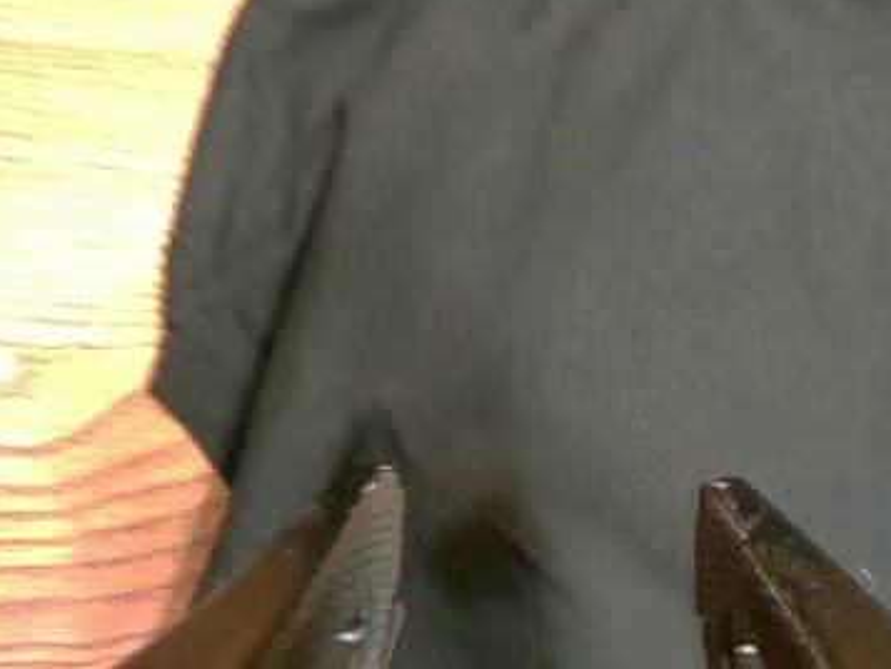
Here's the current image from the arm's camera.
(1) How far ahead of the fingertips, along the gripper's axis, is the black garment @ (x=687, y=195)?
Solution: about 7.0 inches
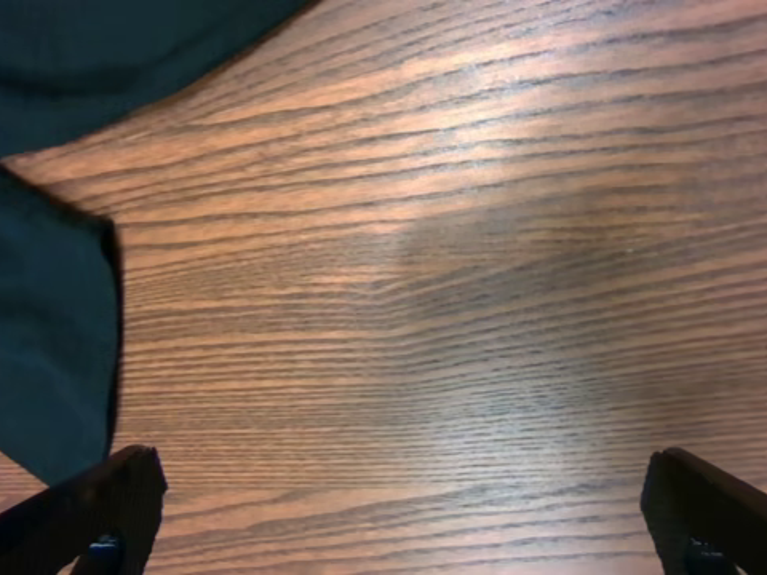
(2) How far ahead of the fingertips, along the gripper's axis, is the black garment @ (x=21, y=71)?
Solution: about 6.1 inches
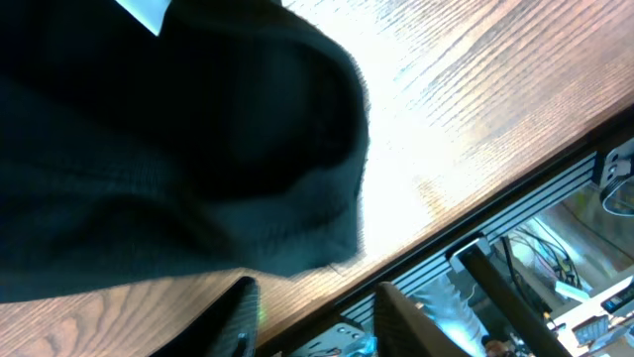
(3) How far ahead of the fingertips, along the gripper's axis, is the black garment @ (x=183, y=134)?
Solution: about 3.2 inches
